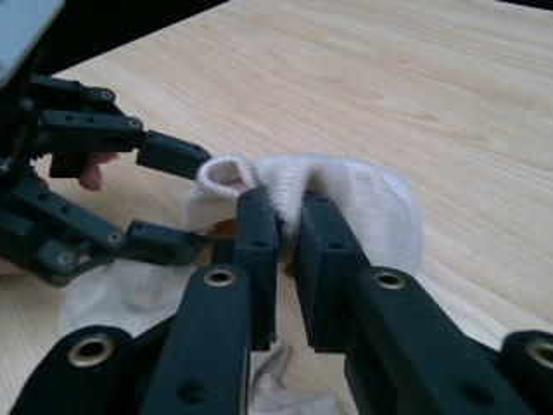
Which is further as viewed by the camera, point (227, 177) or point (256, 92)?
point (256, 92)

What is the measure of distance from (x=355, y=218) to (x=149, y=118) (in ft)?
0.835

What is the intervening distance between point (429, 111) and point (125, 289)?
252mm

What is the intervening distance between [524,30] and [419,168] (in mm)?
237

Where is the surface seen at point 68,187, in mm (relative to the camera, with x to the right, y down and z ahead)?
(-152, -14, 263)

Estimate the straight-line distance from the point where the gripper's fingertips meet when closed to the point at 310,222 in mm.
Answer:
24

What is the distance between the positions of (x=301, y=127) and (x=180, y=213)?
0.386ft

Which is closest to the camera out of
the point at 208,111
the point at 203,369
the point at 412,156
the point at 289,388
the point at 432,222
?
the point at 203,369

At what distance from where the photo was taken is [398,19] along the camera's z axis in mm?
413

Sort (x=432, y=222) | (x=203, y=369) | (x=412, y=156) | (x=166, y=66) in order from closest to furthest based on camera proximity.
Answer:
(x=203, y=369), (x=432, y=222), (x=412, y=156), (x=166, y=66)

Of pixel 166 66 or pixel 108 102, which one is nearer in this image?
pixel 108 102

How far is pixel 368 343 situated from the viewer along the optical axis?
7.0 centimetres

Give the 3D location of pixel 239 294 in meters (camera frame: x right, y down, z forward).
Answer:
(-0.007, 0.015, 0.065)

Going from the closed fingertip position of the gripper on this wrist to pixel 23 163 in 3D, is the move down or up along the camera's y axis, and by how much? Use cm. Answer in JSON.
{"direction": "up", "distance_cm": 2.5}

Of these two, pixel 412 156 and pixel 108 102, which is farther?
pixel 412 156

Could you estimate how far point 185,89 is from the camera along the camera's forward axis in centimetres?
34.7

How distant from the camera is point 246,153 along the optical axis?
277 millimetres

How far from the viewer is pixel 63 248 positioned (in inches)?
5.44

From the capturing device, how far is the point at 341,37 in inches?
15.53

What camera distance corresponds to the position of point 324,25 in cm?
42.0

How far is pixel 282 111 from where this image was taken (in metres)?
0.310

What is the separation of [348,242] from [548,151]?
0.804 feet

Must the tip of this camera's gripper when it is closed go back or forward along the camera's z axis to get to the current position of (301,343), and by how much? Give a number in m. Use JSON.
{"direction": "forward", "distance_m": 0.065}

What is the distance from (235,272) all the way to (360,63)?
0.330m

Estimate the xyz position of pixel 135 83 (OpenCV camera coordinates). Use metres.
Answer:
(-0.140, -0.123, 0.363)

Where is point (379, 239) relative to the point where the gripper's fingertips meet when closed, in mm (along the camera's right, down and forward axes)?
(29, 3, 2)

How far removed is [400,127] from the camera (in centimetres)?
28.6
